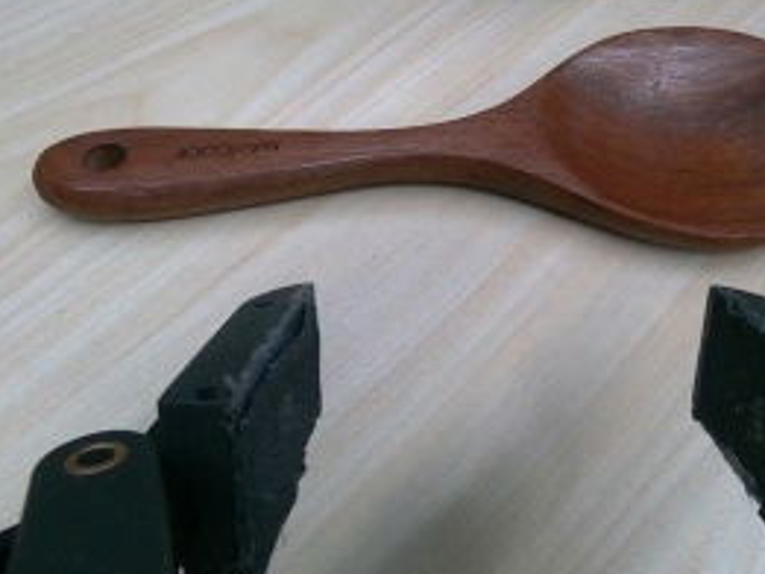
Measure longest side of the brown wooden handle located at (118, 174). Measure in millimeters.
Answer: 101
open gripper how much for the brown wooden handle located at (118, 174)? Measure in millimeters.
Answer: 18
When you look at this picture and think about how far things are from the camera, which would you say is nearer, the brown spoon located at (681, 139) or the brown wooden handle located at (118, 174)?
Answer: brown wooden handle
